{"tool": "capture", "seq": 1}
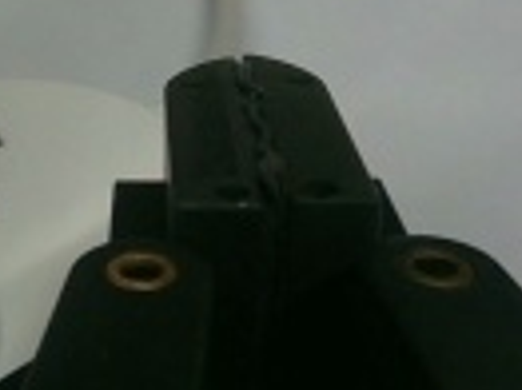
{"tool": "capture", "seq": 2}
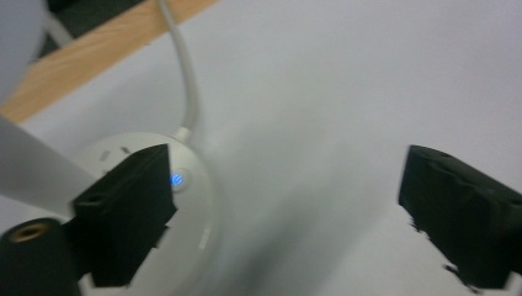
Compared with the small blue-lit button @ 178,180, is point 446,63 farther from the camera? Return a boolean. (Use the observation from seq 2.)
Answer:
True
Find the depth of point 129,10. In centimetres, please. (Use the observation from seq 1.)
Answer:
Approx. 22 cm
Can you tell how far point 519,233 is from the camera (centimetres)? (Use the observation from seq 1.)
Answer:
Approx. 17 cm
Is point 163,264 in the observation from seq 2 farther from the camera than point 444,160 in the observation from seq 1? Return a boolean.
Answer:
False
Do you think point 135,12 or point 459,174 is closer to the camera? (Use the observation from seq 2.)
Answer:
Point 459,174
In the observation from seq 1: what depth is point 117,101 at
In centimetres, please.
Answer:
Approx. 16 cm
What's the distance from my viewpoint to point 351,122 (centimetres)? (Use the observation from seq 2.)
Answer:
Approx. 21 cm
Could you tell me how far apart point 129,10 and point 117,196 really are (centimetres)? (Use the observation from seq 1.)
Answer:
Approx. 13 cm
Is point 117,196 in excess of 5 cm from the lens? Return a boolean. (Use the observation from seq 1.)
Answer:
True
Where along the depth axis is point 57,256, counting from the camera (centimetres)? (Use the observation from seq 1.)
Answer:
Approx. 14 cm
